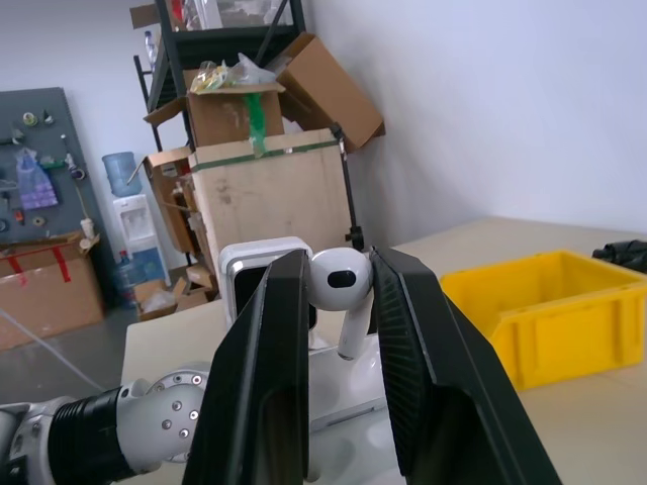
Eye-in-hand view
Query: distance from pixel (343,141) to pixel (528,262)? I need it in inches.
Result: 28.9 inches
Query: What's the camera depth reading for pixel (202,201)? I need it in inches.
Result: 39.5 inches
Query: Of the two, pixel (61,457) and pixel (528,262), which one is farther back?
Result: Pixel (528,262)
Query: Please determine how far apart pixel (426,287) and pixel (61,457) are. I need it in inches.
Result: 10.2 inches
